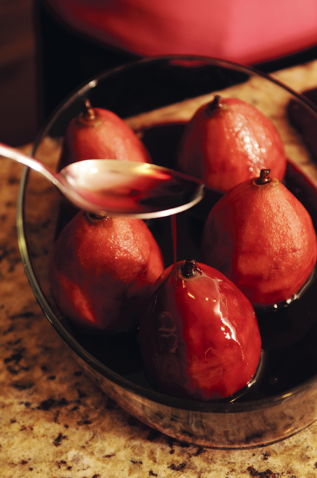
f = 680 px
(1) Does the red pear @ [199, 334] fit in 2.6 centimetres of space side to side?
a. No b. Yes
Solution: a
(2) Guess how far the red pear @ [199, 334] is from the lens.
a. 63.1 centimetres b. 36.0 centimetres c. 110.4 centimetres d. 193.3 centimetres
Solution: b
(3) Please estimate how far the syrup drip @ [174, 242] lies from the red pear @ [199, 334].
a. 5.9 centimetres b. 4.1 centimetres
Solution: a
